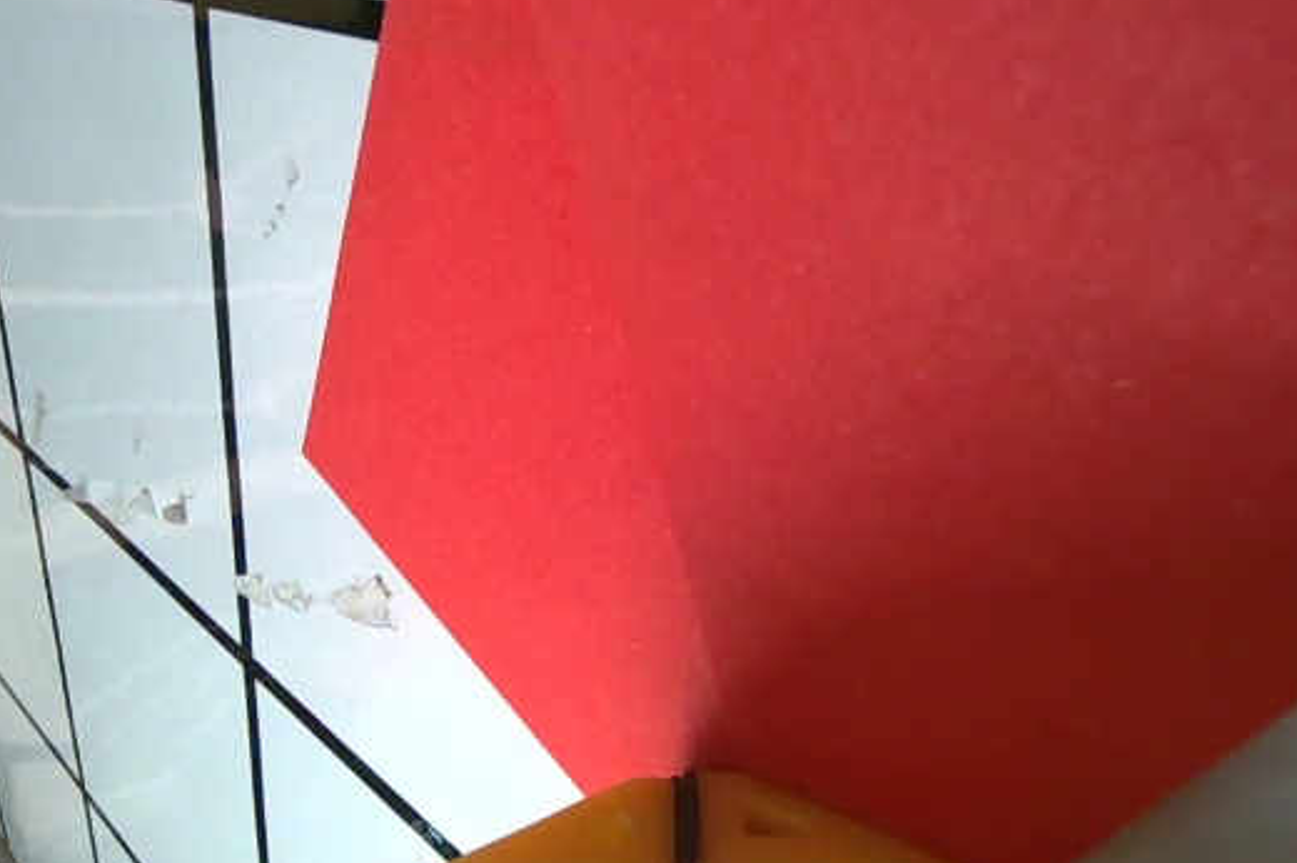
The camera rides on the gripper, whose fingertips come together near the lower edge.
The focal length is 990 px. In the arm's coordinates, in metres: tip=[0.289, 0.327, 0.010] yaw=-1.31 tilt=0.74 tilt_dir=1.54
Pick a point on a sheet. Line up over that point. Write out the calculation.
Sheet: at (921, 357)
Where the gripper would land: (706, 822)
Error right in the picture ≈ 0.021 m
Error up in the picture ≈ 0.047 m
Picture right, in the arm's axes = (cos(yaw), sin(yaw)) = (cos(-1.31), sin(-1.31)) = (0.258, -0.966)
Picture up, in the arm's axes = (-sin(yaw), cos(yaw)) = (0.966, 0.258)
Move = error right × picture right + error up × picture up = 0.021 × (0.258, -0.966) + 0.047 × (0.966, 0.258) = (0.051, -0.008) m
Goal = tip + move = (0.289, 0.327) + (0.051, -0.008) = (0.340, 0.319) m
Distance to move = √(0.051² + (-0.008)²) = 0.052 m
Already lined up (within 0.02 m)? 0.052 ≥ 0.02, so no
